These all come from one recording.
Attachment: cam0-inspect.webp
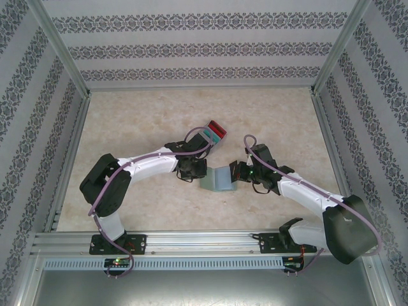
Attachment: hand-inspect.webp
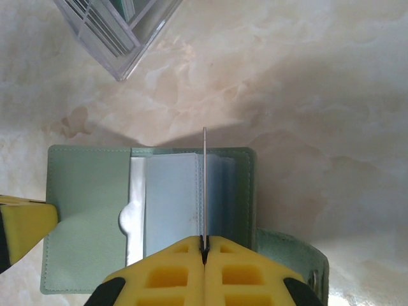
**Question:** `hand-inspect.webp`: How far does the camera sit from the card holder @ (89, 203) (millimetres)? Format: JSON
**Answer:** {"answer_mm": 188}

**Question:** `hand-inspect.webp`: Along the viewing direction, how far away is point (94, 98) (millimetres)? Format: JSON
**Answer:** {"answer_mm": 213}

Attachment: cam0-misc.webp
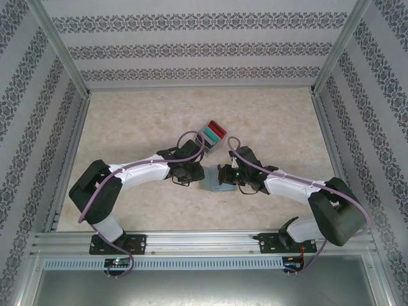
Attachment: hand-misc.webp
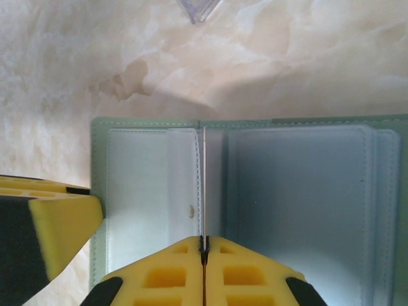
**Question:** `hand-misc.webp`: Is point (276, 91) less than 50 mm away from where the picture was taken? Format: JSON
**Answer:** {"answer": false}

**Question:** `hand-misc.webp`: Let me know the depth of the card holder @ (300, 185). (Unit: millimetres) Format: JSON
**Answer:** {"answer_mm": 105}

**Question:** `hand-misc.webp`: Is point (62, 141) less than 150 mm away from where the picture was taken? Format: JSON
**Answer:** {"answer": false}

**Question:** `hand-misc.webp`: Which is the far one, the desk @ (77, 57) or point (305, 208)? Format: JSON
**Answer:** {"answer": "desk @ (77, 57)"}

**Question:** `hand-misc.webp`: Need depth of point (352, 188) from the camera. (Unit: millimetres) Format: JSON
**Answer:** {"answer_mm": 94}

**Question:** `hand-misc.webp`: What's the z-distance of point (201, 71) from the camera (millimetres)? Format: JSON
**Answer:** {"answer_mm": 146}

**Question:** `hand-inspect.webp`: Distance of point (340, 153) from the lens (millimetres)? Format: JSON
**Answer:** {"answer_mm": 121}

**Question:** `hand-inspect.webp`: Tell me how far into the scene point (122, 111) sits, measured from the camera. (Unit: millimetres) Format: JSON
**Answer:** {"answer_mm": 196}

